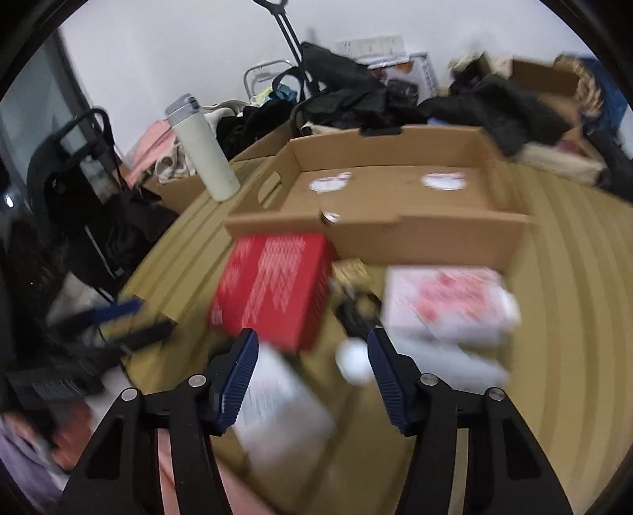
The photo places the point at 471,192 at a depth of 10.8 inches.
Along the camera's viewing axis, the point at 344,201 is 13.1 inches out.
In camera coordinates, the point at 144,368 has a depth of 9.4 inches.
